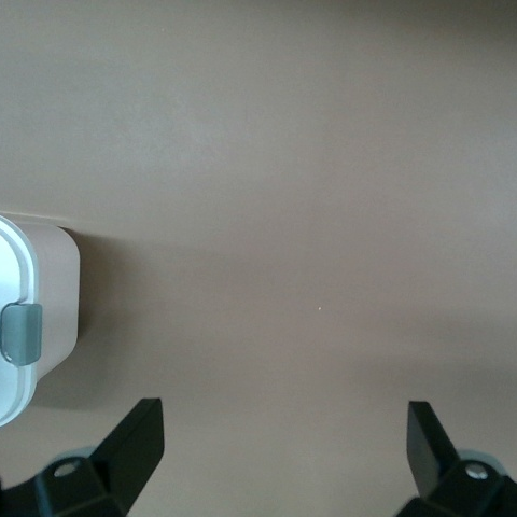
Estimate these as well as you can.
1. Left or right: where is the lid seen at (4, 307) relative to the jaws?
Going by the photo, left.
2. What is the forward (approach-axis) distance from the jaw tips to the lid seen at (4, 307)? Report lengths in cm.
It's 26.1 cm.
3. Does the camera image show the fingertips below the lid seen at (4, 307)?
Yes.
